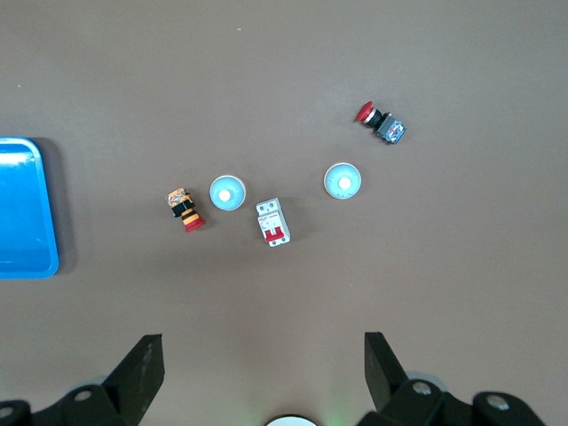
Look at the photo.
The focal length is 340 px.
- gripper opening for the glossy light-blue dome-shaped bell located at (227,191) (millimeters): 61
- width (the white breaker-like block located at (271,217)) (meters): 0.043
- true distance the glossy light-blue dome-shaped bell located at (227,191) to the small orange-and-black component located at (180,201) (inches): 3.5
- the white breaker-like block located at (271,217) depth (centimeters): 56.8
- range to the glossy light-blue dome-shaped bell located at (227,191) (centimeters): 58.6
